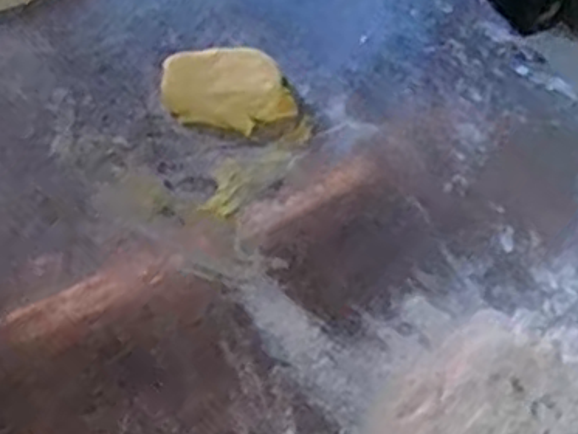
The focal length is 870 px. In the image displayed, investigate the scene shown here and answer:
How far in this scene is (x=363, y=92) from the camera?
716mm

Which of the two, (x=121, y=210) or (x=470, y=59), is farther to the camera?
(x=470, y=59)

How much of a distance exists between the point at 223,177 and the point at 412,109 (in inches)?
6.69

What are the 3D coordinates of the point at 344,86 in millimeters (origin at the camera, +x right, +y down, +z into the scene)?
(46, -109, 718)

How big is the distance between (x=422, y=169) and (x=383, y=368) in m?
0.165

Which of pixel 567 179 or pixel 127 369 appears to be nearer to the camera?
pixel 127 369

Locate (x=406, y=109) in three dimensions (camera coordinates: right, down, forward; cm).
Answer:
(9.6, -8.8, 71.2)

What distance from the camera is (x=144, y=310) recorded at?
601 mm

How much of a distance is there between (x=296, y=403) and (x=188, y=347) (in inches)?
3.21

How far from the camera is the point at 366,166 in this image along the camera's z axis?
67.4cm

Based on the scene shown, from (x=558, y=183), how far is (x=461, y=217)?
3.55 inches

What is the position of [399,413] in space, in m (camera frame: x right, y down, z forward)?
(0.072, 0.128, 0.580)

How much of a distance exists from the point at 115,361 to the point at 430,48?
378 mm

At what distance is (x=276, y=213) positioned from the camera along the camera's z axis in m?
0.642

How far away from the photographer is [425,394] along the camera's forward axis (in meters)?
0.588

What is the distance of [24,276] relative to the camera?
60.4 cm

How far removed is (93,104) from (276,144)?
15.1cm

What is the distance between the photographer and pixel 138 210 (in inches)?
25.12

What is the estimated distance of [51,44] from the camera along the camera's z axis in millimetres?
715

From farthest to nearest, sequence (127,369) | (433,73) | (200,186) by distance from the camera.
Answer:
(433,73) > (200,186) > (127,369)

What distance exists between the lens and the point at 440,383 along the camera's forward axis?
59.2 cm

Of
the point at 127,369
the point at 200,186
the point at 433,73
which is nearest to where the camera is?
the point at 127,369

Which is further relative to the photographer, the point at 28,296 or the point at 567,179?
the point at 567,179
